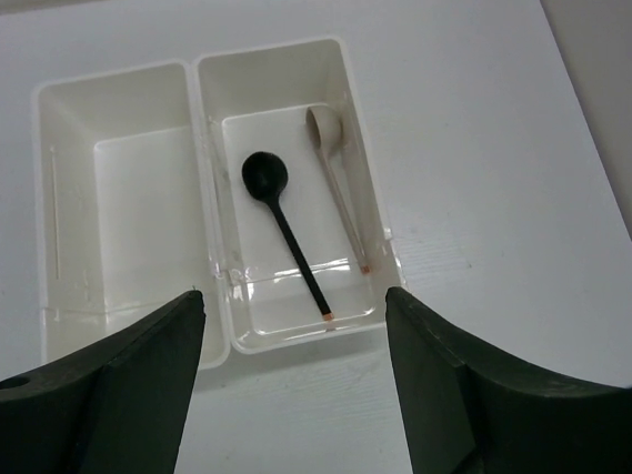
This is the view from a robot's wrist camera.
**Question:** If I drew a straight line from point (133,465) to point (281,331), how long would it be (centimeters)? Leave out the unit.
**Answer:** 33.3

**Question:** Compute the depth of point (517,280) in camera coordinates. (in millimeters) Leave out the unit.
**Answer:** 443

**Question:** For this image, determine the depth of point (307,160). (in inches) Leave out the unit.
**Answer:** 18.4

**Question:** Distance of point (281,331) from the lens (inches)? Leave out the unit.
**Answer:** 16.5

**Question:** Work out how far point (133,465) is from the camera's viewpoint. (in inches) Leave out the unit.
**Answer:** 3.5

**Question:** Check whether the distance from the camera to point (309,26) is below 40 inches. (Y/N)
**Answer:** Y

